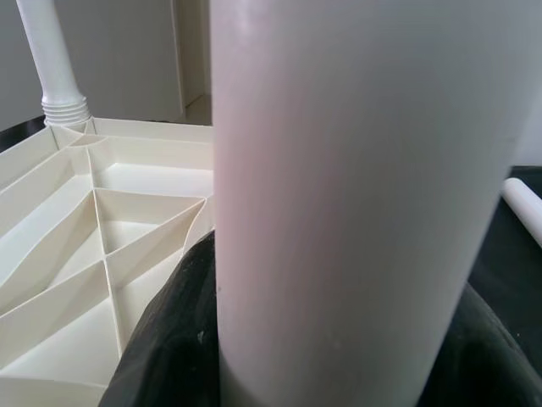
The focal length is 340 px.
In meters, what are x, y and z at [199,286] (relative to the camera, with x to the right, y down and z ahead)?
(-0.013, 0.016, 0.063)

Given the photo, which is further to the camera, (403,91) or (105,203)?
(105,203)

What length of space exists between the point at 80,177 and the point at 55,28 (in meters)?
0.185

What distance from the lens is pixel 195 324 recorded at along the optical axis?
5.7 cm

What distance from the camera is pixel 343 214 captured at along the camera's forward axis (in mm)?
51

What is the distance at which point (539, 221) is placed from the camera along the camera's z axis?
1.017ft

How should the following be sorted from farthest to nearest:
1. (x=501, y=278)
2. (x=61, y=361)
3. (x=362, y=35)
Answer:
(x=501, y=278) > (x=61, y=361) > (x=362, y=35)

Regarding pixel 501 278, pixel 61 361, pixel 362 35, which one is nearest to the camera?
pixel 362 35

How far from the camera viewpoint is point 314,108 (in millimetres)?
46

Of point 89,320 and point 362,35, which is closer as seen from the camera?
point 362,35

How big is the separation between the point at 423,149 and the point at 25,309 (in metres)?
0.238

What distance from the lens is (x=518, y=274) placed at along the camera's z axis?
0.282m

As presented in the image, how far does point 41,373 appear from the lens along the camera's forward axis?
18.2 centimetres

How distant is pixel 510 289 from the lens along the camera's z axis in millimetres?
268

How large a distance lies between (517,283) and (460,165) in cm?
29.1

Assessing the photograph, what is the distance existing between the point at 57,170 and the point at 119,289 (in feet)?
0.642

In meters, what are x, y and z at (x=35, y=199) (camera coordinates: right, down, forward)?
(-0.217, 0.002, 0.318)

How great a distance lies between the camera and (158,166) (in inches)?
15.78

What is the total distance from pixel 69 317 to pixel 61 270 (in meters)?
0.046

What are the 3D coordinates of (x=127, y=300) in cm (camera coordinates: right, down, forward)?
(-9.5, 6.9, 22.9)

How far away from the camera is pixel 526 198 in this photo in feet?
1.115

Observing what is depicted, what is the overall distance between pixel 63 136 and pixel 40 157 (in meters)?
0.050

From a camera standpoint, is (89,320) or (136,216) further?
(136,216)
